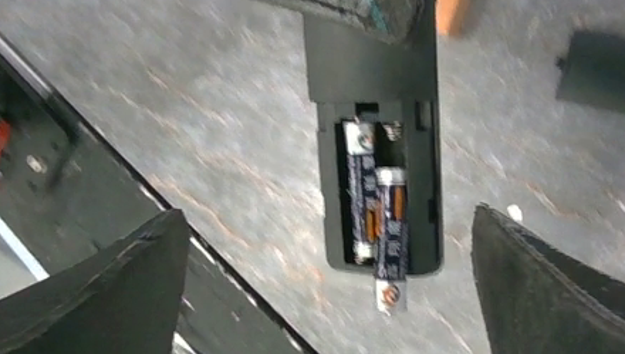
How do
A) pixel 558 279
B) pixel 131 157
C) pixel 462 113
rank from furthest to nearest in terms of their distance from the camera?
pixel 131 157, pixel 462 113, pixel 558 279

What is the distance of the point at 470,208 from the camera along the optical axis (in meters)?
0.35

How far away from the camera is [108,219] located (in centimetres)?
46.8

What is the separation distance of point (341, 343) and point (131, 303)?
297 millimetres

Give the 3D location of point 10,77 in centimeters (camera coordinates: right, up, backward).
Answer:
(-24.3, 8.1, -49.9)

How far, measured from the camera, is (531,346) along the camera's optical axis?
0.346ft

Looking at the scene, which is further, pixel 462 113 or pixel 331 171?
pixel 462 113

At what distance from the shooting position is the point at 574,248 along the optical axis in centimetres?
32.8

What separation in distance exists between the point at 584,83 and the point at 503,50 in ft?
0.16

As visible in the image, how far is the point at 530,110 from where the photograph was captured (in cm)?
33.4

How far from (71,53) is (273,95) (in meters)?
0.18

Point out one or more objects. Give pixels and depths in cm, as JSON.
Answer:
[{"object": "remote control", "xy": [370, 64], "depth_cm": 17.3}]

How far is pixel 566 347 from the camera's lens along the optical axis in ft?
0.29

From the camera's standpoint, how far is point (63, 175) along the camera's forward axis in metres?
0.49

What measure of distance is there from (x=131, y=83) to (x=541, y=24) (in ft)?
0.95

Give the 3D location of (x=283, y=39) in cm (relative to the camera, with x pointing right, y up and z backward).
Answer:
(-1.9, 9.0, -39.9)

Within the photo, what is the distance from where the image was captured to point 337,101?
0.592 feet

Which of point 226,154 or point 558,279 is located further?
point 226,154
